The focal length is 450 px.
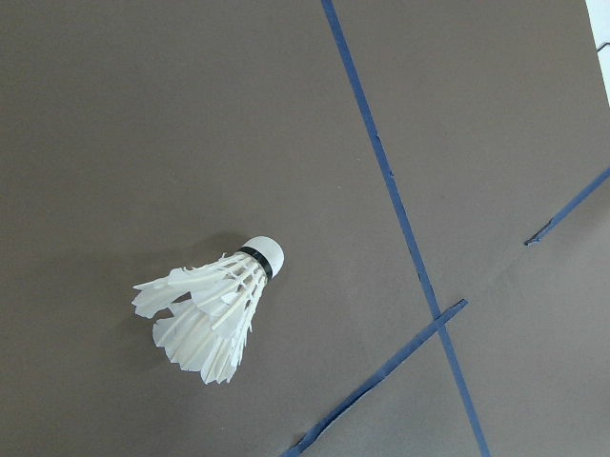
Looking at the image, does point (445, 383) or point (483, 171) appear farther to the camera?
point (483, 171)

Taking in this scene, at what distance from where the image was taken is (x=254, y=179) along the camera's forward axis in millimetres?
290

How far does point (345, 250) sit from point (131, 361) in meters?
0.162

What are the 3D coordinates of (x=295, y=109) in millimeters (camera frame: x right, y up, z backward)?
(-6, 88, -309)

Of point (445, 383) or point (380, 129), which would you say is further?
point (445, 383)

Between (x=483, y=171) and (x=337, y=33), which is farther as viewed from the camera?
(x=483, y=171)

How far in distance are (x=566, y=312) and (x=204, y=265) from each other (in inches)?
16.86

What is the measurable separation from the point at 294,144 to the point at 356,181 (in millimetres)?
60

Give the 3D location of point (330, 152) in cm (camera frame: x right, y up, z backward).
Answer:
(1.9, 6.0, -32.4)

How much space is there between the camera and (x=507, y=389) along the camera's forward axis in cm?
43.6

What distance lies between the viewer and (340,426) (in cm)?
32.2

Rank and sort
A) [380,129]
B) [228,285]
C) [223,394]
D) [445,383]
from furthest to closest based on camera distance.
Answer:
[445,383]
[380,129]
[223,394]
[228,285]

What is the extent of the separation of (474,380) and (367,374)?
0.131 m

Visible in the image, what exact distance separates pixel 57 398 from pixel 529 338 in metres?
0.426

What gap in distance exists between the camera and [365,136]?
1.126 ft

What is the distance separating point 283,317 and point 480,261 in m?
0.217

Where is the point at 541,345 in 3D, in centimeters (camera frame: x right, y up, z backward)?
(25.0, -11.5, -47.1)

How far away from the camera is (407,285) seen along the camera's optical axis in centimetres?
36.4

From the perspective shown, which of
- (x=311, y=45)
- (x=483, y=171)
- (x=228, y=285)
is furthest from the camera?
(x=483, y=171)

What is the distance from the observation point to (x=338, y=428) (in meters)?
0.321

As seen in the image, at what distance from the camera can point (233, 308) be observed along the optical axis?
219 millimetres

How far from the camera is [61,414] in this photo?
0.225 metres

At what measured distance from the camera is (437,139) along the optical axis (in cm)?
39.0
